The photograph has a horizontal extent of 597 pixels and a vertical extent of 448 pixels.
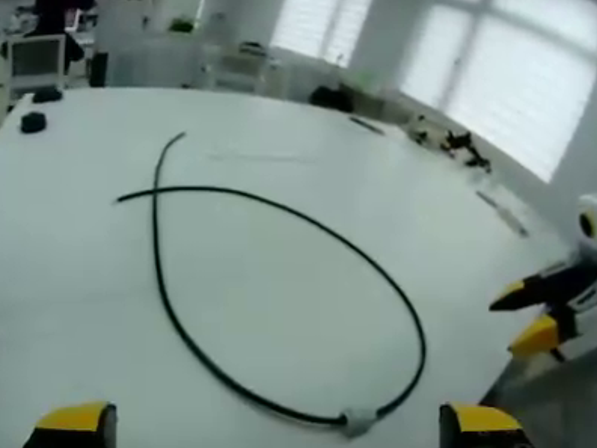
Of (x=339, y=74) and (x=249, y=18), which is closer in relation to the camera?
(x=339, y=74)

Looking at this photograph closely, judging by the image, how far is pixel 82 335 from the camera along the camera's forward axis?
0.695 ft

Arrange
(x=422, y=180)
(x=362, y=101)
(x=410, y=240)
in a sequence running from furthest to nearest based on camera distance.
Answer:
(x=362, y=101), (x=422, y=180), (x=410, y=240)

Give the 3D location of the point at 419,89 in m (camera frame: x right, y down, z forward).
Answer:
(1.091, -1.225, 2.547)

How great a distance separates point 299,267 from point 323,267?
0.035 meters

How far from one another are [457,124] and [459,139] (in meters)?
0.804

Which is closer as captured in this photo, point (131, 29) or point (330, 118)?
point (330, 118)

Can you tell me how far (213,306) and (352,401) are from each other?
159mm

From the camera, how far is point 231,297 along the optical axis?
0.311m

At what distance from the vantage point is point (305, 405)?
0.234 meters

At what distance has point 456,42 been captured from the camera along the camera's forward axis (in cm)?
217.5

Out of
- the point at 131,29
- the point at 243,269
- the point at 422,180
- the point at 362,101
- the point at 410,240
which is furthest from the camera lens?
the point at 362,101

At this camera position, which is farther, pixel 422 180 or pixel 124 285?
pixel 422 180

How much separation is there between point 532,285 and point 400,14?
3173 mm

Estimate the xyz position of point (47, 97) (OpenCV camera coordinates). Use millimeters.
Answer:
(-689, -391, 643)

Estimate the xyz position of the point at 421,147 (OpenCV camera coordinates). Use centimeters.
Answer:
(64.0, -41.2, 155.1)

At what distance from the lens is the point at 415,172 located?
100.8cm

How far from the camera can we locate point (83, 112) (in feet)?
2.072

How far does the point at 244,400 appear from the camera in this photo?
0.726 feet

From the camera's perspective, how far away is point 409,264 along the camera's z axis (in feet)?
1.593

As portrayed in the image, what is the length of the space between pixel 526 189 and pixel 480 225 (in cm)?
167.0

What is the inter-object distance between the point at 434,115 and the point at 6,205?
284.9cm

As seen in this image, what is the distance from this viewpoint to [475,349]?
1.201ft
